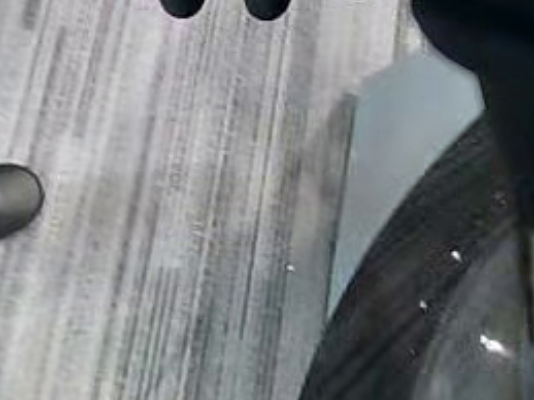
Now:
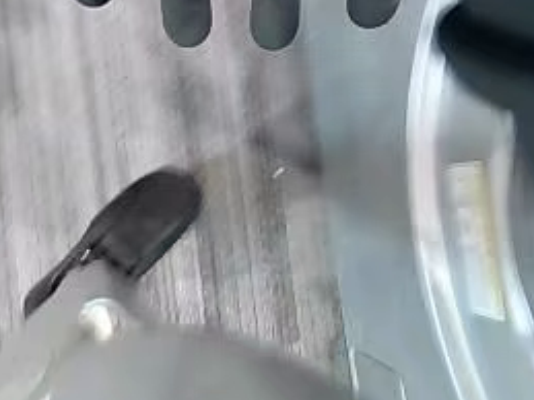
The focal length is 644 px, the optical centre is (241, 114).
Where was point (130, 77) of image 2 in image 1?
[191, 138]
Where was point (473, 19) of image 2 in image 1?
on the gripper
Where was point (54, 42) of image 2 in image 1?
[135, 86]
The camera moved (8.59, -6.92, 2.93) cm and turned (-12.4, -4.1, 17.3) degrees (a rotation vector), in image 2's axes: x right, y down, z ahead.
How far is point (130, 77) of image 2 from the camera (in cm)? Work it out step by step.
Same point in image 1: (191, 138)
Lens distortion: small
Corrected for the turn = (191, 138) rotated by (12.4, 4.1, -17.3) degrees = (225, 7)
Parallax in x = 225 - 130 = 95 px
Pixels from centre = 225 - 241 = -16 px
Depth = (focal length * move right - pixels from centre * move ahead) / parallax = (644 * 8.59 - (-16) * 2.93) / 95 = (5531.96 - (-46.88)) / 95 = 5578.84 / 95 = 58.7 cm
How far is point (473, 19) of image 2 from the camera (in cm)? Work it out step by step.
Same point in image 1: it moves with the camera, so can't triangulate
Estimated depth: about 6.8 cm
